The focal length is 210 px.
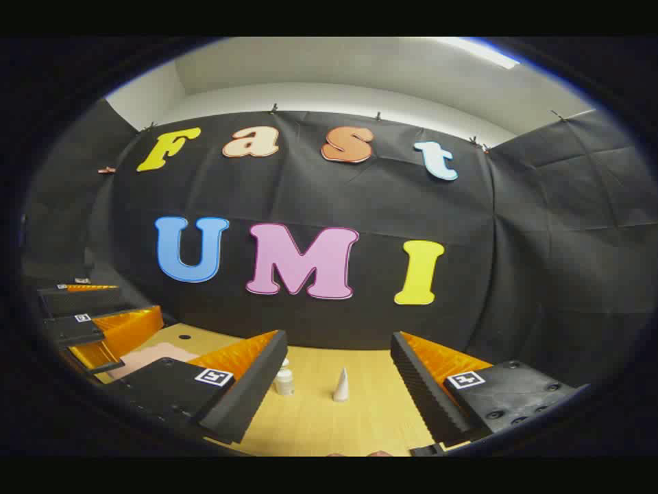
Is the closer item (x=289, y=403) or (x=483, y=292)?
(x=289, y=403)

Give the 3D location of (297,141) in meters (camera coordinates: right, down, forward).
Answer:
(-0.126, -0.460, 0.686)

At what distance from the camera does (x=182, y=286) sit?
666 millimetres

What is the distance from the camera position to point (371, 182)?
27.26 inches

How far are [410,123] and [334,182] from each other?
1.859ft

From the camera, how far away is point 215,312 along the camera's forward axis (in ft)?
2.245

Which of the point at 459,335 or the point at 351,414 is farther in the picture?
the point at 459,335

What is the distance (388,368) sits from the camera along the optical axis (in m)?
0.587

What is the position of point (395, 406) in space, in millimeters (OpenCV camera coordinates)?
(179, 498, 376)

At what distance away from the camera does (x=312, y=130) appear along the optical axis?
69.3cm

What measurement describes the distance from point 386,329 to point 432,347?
27.01 inches

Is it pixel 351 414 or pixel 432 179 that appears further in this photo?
pixel 432 179

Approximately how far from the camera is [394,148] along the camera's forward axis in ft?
2.294

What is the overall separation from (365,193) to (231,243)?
50.8 cm

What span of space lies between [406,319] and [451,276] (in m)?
0.264

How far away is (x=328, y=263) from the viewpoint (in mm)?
688

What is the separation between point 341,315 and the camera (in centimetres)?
70.0
